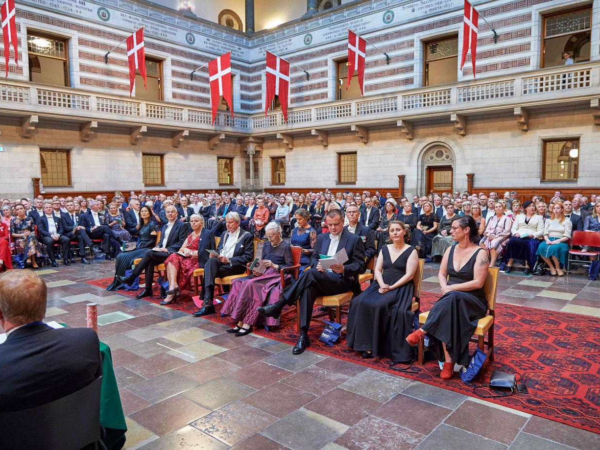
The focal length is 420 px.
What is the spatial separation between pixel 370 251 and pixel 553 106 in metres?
11.5

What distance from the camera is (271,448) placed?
9.21 ft

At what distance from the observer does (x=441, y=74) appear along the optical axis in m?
18.1

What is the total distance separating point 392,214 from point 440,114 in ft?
25.7

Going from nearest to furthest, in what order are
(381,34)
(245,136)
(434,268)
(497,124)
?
(434,268) < (497,124) < (381,34) < (245,136)

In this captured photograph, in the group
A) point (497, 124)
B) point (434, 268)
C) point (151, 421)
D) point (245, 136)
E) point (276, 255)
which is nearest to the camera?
point (151, 421)

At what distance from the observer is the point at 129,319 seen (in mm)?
5741

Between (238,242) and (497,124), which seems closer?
(238,242)

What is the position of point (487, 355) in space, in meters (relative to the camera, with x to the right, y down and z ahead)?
(1.84, 1.28, 4.12)

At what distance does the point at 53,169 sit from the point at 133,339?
14.1 metres

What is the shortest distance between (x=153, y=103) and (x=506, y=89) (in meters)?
13.8

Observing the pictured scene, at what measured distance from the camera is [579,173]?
44.9ft

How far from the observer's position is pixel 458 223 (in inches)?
166

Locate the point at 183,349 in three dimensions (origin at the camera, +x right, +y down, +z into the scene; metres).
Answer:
(-1.27, 1.36, 4.62)

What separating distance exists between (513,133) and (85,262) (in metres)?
14.0

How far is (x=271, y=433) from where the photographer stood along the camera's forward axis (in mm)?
2981

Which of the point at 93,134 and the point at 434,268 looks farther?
the point at 93,134

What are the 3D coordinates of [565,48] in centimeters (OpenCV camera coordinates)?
(903, -599, 1423)

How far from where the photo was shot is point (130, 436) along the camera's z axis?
2.98 m

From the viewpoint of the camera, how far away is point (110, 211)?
1092 centimetres

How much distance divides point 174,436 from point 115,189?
650 inches

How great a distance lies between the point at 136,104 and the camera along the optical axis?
1750 centimetres

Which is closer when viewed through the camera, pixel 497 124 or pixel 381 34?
pixel 497 124
